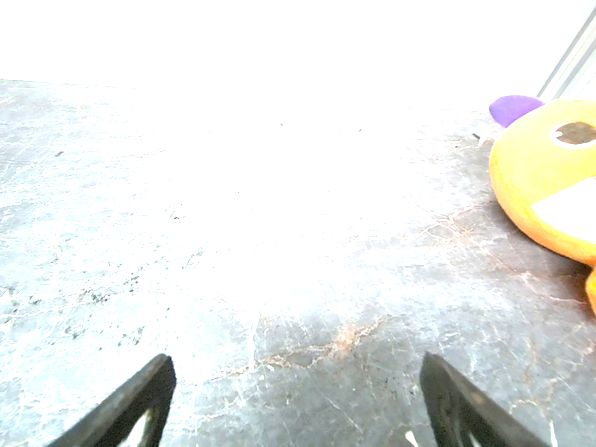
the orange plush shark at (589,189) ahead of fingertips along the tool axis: 89 millimeters
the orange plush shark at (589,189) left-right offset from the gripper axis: 178 millimeters right
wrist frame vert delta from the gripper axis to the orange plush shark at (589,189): 33 millimeters up
